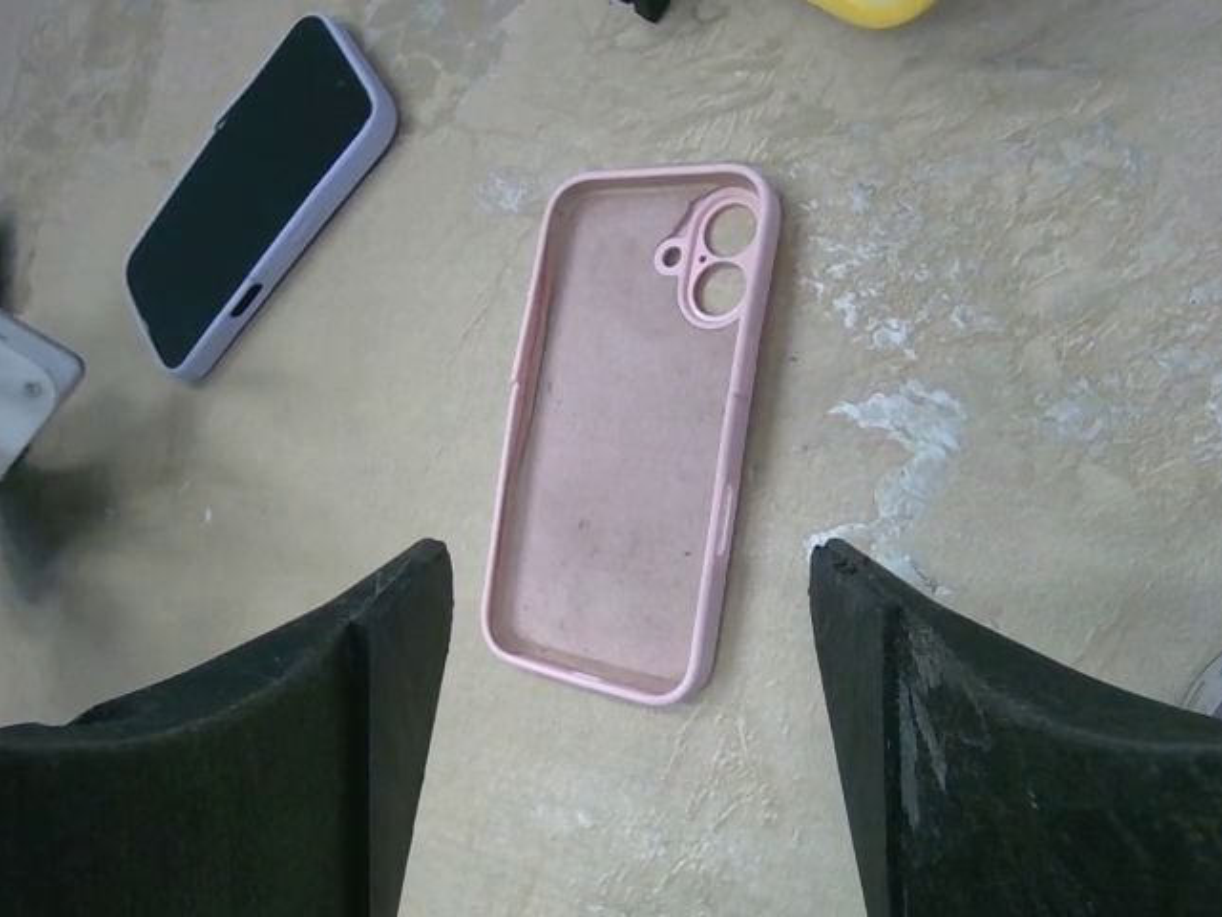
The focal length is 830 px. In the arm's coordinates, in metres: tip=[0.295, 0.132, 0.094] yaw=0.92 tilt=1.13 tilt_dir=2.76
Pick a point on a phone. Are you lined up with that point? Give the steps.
Phone: pixel (300, 138)
Spot straight below the gripper: (790, 572)
Error right in the image ≈ -0.182 m
Error up in the image ≈ 0.168 m
Image right, in the arm's axes = (cos(yaw), sin(yaw)) = (cos(0.92), sin(0.92)) = (0.606, 0.796)
Image up, in the arm's axes = (-sin(yaw), cos(yaw)) = (-0.796, 0.606)
Move = error right × image right + error up × image up = -0.182 × (0.606, 0.796) + 0.168 × (-0.796, 0.606) = (-0.244, -0.043) m
Goal = tip + move = (0.295, 0.132) + (-0.244, -0.043) = (0.051, 0.089) m
Length of the move = √((-0.244)² + (-0.043)²) = 0.248 m
Lined up (within 0.02 m)? 0.248 ≥ 0.02, so no
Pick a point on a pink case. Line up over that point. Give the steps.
Pink case: pixel (632, 373)
Spot straight below the gripper: (790, 572)
Error right in the image ≈ -0.045 m
Error up in the image ≈ 0.060 m
Image right, in the arm's axes = (cos(yaw), sin(yaw)) = (cos(0.92), sin(0.92)) = (0.606, 0.796)
Image up, in the arm's axes = (-sin(yaw), cos(yaw)) = (-0.796, 0.606)
Move = error right × image right + error up × image up = -0.045 × (0.606, 0.796) + 0.060 × (-0.796, 0.606) = (-0.075, 0.001) m
Goal = tip + move = (0.295, 0.132) + (-0.075, 0.001) = (0.220, 0.133) m
Length of the move = √((-0.075)² + 0.001²) = 0.075 m
Already lined up (within 0.02 m)? 0.075 ≥ 0.02, so no
